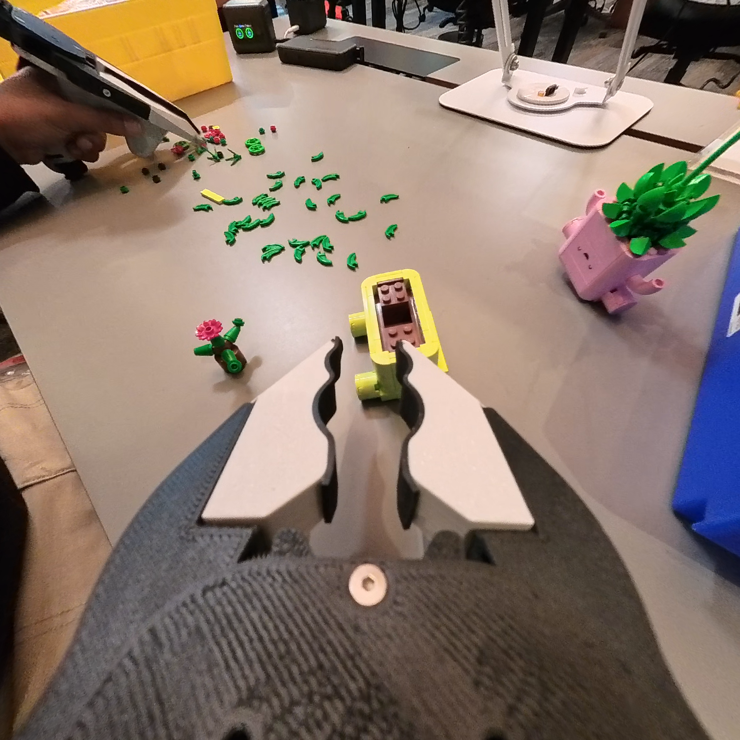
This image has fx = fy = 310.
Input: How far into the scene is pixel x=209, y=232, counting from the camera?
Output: 11.4 inches
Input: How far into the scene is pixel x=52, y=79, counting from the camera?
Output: 11.4 inches
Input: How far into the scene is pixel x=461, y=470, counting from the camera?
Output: 2.9 inches
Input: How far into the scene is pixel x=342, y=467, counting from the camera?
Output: 6.6 inches
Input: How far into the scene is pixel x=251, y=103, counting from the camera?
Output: 17.8 inches
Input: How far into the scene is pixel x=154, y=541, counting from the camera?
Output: 2.3 inches
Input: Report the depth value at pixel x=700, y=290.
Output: 8.8 inches
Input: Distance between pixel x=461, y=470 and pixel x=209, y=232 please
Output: 12.3 inches
